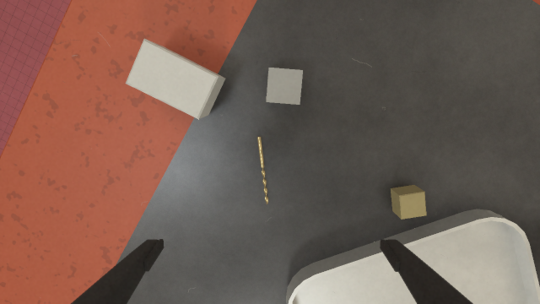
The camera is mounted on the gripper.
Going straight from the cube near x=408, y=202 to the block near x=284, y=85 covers 0.134m.
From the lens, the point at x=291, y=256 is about 0.296m away.
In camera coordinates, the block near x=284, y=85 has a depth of 0.245m.
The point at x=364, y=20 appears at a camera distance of 0.261m.
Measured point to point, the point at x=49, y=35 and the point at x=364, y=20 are 1.243m apart.
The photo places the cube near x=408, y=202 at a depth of 0.267m.
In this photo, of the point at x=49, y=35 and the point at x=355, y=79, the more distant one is the point at x=49, y=35.
